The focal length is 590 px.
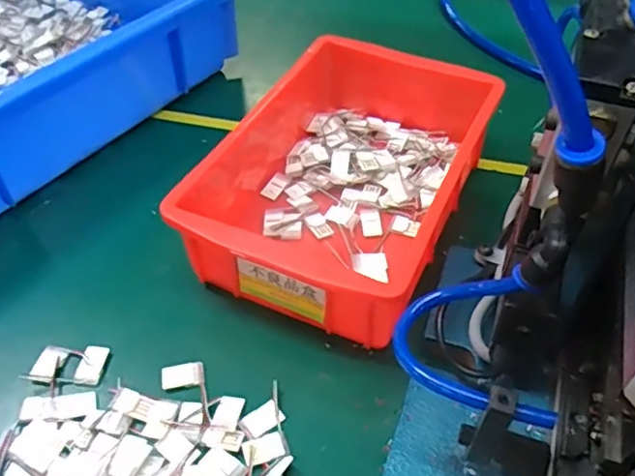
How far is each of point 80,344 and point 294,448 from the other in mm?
127

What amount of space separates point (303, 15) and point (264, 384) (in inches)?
14.40

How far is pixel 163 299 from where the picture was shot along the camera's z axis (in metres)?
0.336

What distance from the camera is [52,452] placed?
27.4 centimetres

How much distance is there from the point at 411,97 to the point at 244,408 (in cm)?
24.1

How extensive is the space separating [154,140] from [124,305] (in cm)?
14.6

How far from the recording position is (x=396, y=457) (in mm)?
256

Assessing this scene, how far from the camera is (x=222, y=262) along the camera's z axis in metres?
0.317

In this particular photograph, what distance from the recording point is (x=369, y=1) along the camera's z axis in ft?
1.880

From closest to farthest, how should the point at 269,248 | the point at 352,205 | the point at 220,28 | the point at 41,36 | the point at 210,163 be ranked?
the point at 269,248 → the point at 210,163 → the point at 352,205 → the point at 220,28 → the point at 41,36

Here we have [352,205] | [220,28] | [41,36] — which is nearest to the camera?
[352,205]

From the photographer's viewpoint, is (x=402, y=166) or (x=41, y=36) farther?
(x=41, y=36)

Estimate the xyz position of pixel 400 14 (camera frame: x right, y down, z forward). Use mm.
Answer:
(80, -217, 565)

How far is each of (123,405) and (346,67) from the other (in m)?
0.257

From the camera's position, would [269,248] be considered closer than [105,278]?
Yes

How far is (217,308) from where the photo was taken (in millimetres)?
334

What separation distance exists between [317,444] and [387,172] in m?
0.180

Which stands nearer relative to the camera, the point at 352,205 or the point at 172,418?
the point at 172,418

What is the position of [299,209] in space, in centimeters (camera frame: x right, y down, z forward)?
(-1.1, -1.8, 36.8)

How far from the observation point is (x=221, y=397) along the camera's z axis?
0.963 ft

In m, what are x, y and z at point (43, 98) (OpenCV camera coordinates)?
(-0.154, -0.079, 0.340)

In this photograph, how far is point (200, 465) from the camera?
0.875 ft

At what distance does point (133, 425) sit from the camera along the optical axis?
28.4cm
